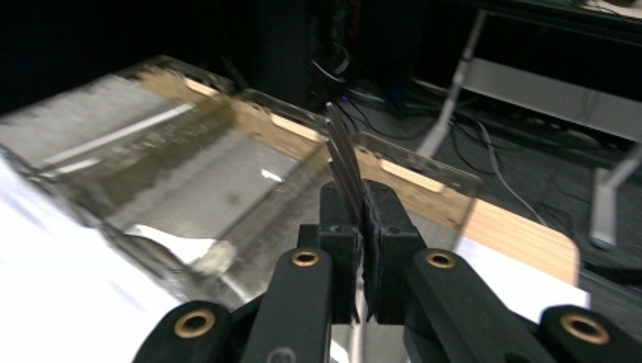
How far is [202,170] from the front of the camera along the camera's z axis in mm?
448

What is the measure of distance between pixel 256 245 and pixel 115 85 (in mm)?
377

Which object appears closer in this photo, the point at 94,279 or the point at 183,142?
the point at 94,279

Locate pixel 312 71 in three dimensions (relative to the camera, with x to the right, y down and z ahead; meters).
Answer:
(-0.036, -0.544, 1.608)

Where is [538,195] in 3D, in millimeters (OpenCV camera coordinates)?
(932, 56, 1394)

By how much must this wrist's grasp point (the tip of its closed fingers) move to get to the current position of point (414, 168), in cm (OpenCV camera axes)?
(10.2, -2.5, 27.6)

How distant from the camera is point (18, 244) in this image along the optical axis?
355mm

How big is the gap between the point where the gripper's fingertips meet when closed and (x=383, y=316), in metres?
0.041

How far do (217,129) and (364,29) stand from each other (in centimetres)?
156.6

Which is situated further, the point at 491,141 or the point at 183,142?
the point at 491,141

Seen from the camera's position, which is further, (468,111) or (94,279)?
(468,111)

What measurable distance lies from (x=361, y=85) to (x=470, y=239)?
175.0 cm

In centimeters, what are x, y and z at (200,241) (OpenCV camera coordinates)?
(-13.2, 6.5, 36.4)

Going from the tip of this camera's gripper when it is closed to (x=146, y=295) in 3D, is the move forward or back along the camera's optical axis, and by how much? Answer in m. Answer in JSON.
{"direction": "forward", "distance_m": 0.207}

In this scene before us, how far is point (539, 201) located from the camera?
4.497ft

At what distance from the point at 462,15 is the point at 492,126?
597 mm

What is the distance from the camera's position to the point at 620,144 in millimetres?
1620

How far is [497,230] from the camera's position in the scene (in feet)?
1.357

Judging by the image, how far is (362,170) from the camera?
1.417 feet

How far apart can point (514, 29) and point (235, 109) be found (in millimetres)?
1513

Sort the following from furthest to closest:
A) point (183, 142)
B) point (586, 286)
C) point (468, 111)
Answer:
point (468, 111), point (586, 286), point (183, 142)

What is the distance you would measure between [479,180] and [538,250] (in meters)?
0.136

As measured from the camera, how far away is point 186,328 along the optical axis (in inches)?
2.21

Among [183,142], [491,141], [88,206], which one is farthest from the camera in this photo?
[491,141]

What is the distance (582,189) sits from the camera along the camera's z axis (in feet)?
4.684

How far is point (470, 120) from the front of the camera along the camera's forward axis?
5.807ft

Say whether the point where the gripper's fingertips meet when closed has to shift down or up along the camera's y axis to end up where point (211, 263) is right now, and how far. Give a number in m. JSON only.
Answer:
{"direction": "down", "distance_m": 0.061}
